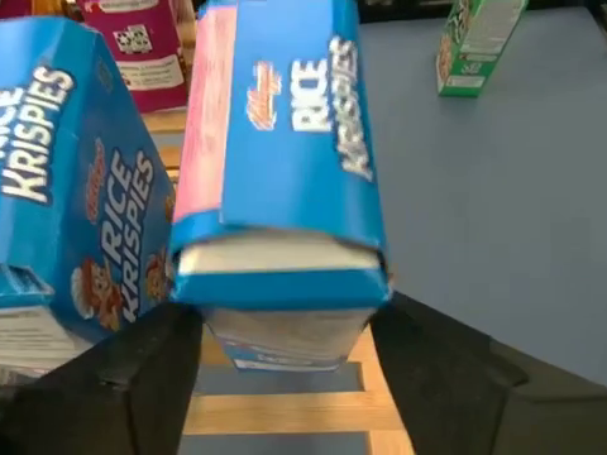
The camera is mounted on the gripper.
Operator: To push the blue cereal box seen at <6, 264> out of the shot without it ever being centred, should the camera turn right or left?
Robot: right
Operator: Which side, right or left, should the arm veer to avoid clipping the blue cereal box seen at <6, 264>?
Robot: right
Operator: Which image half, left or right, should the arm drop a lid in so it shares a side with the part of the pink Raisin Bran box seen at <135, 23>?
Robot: left
